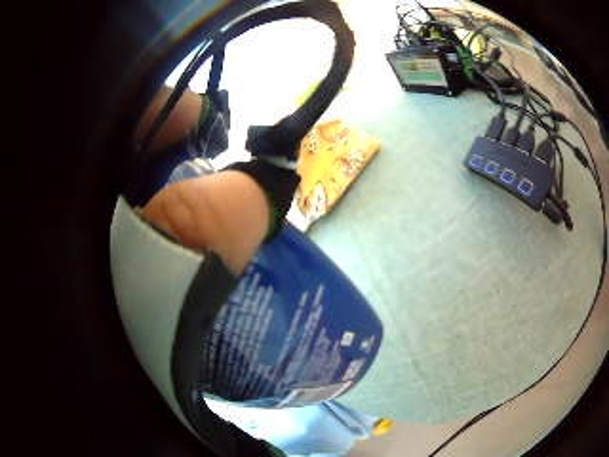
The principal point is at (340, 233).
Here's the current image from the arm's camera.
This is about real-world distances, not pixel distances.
The straight-line distance between the spot at pixel (400, 162) and the spot at pixel (419, 320) is 19.0 cm.
As the crow flies, the spot at pixel (394, 284) to the spot at pixel (434, 164) is 14.6 cm.
The z-distance from the camera to the spot at pixel (400, 162) is 17.1 cm.
Taking the spot at pixel (434, 164) as the reference, the spot at pixel (316, 178) is farther away by 8.9 cm.
From the viewpoint of this photo, the spot at pixel (387, 337) is 13.3 cm away.
The scene depth at the spot at pixel (394, 284) is 14.3 cm.
Along the optical axis, the spot at pixel (373, 183) is offset behind the spot at pixel (419, 320) by 7.2 cm.
A straight line from the spot at pixel (387, 337) to the spot at pixel (373, 183) would be 19.4 cm long.
